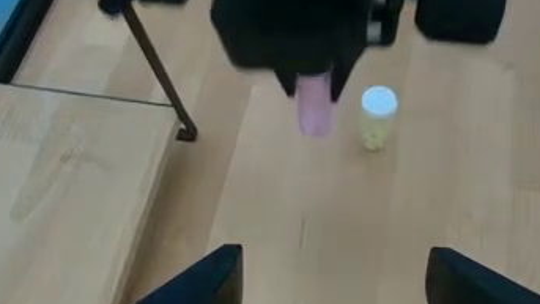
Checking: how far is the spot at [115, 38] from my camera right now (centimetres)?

Approximately 53.1 centimetres.

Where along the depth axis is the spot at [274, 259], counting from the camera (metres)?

0.403 metres from the camera.

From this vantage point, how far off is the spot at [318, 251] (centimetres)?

It's about 40.2 centimetres away.

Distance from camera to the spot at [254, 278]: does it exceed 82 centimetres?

no

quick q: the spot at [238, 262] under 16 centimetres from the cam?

yes

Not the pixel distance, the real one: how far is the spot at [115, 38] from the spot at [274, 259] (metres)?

Close to 0.286 metres.

